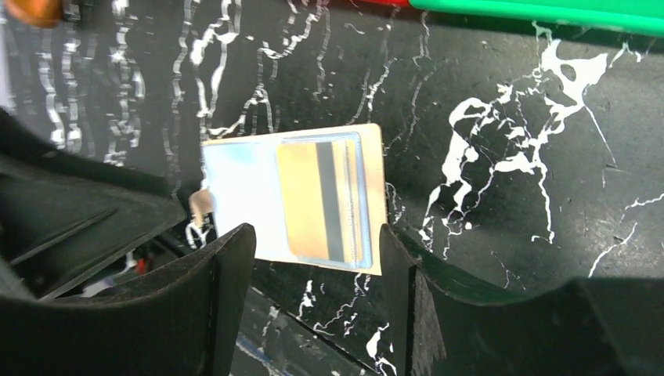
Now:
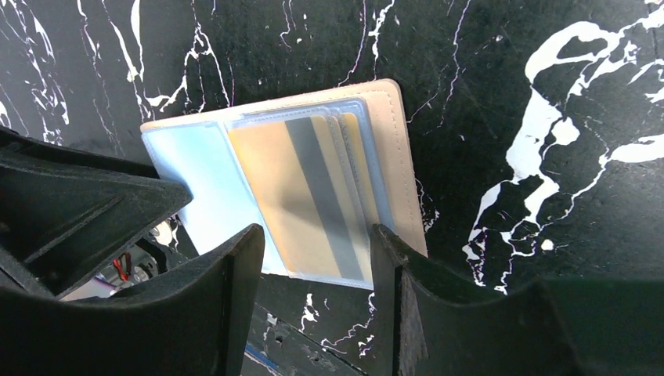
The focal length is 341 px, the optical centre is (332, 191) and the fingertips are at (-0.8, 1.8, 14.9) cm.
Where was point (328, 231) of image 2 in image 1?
[327, 222]
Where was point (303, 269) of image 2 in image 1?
[303, 254]
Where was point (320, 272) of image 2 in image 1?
[315, 257]
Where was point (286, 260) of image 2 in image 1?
[292, 248]
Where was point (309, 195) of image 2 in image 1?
[320, 195]
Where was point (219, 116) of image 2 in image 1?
[267, 138]
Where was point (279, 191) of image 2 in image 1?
[300, 192]
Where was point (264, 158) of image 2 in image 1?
[295, 167]
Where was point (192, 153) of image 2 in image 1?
[240, 165]
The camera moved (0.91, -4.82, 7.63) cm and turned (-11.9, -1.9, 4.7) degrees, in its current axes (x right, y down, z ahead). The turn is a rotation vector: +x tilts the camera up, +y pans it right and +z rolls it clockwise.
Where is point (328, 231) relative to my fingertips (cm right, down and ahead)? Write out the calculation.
In image 1: (327, 222)
Lens distortion: small
Without the rotation = (327, 222) rotated by (11.9, 1.9, -4.7) degrees = (338, 151)
Disparity in y = 151 - 231 = -80 px
Pixels from centre = 151 - 191 = -40 px
Depth = (focal length * move down - pixels from centre * move ahead) / disparity = (341 * (-4.82) - (-40) * 7.63) / (-80) = (-1643.62 - (-305.2)) / (-80) = -1338.42 / (-80) = 16.7 cm
Right of the camera = (x - centre x) * depth / focal length = (328 - 332) * 16.7 / 341 = -0.2 cm
Down from the camera = (y - centre y) * depth / focal length = (231 - 191) * 16.7 / 341 = 2.0 cm
From the fingertips = (right, down, depth) - fingertips = (-0.2, 2.0, 16.7) - (-0.8, 1.8, 14.9) = (0.6, 0.2, 1.8) cm
Between the fingers? maybe
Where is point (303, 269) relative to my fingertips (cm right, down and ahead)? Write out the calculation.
In image 1: (303, 254)
Lens distortion: small
Without the rotation = (303, 254) rotated by (11.9, 1.9, -4.7) degrees = (317, 184)
Disparity in y = 184 - 269 = -85 px
Pixels from centre = 184 - 191 = -7 px
Depth = (focal length * move down - pixels from centre * move ahead) / disparity = (341 * (-4.82) - (-7) * 7.63) / (-85) = (-1643.62 - (-53.41)) / (-85) = -1590.21 / (-85) = 18.7 cm
Right of the camera = (x - centre x) * depth / focal length = (303 - 332) * 18.7 / 341 = -1.6 cm
Down from the camera = (y - centre y) * depth / focal length = (269 - 191) * 18.7 / 341 = 4.3 cm
From the fingertips = (right, down, depth) - fingertips = (-1.6, 4.3, 18.7) - (-0.8, 1.8, 14.9) = (-0.8, 2.5, 3.8) cm
Between the fingers? no
